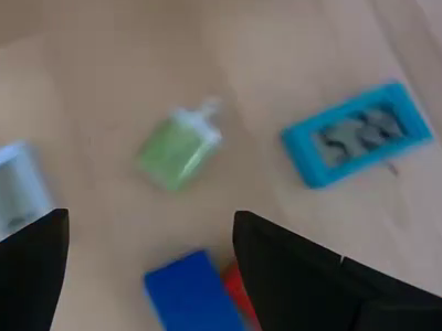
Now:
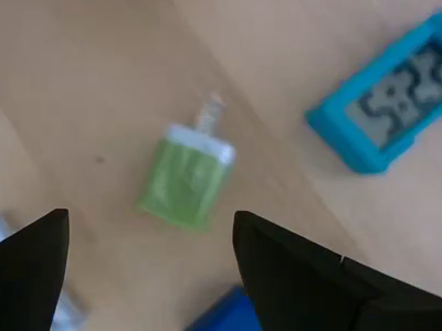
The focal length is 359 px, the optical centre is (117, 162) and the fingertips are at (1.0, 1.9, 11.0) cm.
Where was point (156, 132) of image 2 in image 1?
[164, 114]
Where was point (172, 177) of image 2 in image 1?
[169, 144]
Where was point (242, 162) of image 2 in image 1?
[223, 154]
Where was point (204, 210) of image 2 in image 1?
[185, 177]
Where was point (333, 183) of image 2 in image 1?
[288, 189]
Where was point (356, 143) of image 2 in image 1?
[311, 162]
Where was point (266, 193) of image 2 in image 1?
[237, 182]
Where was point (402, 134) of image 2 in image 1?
[347, 163]
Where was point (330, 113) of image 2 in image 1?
[298, 134]
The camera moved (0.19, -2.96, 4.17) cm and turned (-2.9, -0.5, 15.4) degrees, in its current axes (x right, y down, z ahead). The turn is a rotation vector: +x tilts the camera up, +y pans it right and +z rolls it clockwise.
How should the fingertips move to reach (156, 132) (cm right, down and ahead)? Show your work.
Match in image 1: (164, 114)
Lens distortion: small
Without the rotation = (164, 114) rotated by (2.9, 0.5, -15.4) degrees = (151, 84)
Parallax in y = 84 - 132 = -48 px
Pixels from centre = 84 - 162 = -78 px
Depth = (focal length × move down - pixels from centre × move ahead) / parallax = (359 × (-2.96) - (-78) × 4.17) / (-48) = (-1062.64 - (-325.26)) / (-48) = -737.38 / (-48) = 15.4 cm
Right of the camera = (x - centre x) × depth / focal length = (156 - 117) × 15.4 / 359 = 1.7 cm
Down from the camera = (y - centre y) × depth / focal length = (132 - 162) × 15.4 / 359 = -1.3 cm
Offset = (right, down, depth) - fingertips = (1.7, -1.3, 15.4) - (1.0, 1.9, 11.0) = (0.7, -3.2, 4.4) cm
Would closing now pinch that exact spot? no
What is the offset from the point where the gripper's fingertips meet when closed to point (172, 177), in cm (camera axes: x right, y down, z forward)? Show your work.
Match in image 1: (169, 144)
Lens distortion: small
Without the rotation = (169, 144) rotated by (2.9, 0.5, -15.4) degrees = (163, 112)
Parallax in y = 112 - 177 = -65 px
Pixels from centre = 112 - 162 = -50 px
Depth = (focal length × move down - pixels from centre × move ahead) / parallax = (359 × (-2.96) - (-50) × 4.17) / (-65) = (-1062.64 - (-208.5)) / (-65) = -854.14 / (-65) = 13.1 cm
Right of the camera = (x - centre x) × depth / focal length = (172 - 117) × 13.1 / 359 = 2.0 cm
Down from the camera = (y - centre y) × depth / focal length = (177 - 162) × 13.1 / 359 = 0.5 cm
Offset = (right, down, depth) - fingertips = (2.0, 0.5, 13.1) - (1.0, 1.9, 11.0) = (1.0, -1.4, 2.1) cm
Would closing now pinch that exact spot? no
